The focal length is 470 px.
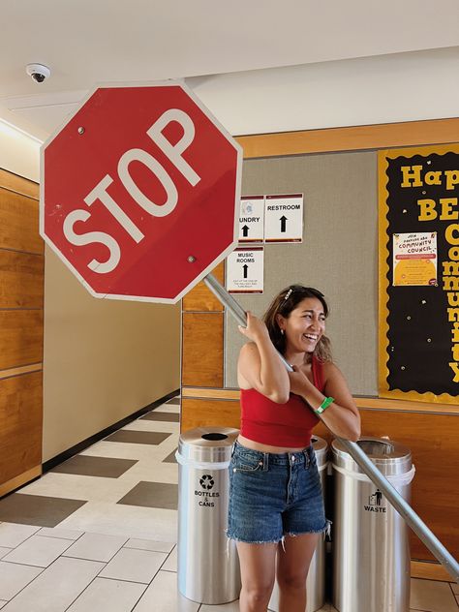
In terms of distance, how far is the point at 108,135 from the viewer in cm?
92

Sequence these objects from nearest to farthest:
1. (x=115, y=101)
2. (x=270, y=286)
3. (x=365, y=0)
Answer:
(x=115, y=101) < (x=365, y=0) < (x=270, y=286)

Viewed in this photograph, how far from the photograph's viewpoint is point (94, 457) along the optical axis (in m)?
4.73

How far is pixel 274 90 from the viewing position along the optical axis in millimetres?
2920

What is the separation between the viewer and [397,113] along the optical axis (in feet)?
9.20

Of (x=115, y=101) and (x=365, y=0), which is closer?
(x=115, y=101)

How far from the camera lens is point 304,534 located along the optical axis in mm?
1584

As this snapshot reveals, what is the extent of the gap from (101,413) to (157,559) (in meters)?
2.66

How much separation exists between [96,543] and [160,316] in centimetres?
437

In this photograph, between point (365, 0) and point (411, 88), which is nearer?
point (365, 0)

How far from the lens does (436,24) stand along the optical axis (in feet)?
7.06

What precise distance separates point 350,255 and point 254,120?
106 centimetres

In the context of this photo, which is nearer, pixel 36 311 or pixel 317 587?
pixel 317 587

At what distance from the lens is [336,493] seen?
8.15 ft

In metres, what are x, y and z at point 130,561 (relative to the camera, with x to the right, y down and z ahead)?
(-0.59, 1.53, 2.85)

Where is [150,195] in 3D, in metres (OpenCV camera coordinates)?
(-0.15, -0.21, 0.91)

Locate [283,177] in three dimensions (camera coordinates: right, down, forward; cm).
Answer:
(33, -80, 295)

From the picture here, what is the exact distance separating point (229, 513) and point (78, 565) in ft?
5.53

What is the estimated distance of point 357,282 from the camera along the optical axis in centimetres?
285

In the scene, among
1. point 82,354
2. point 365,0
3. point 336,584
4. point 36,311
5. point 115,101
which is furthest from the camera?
point 82,354

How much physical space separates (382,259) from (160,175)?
216cm

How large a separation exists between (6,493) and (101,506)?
2.62 feet

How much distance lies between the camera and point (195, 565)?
2486 mm
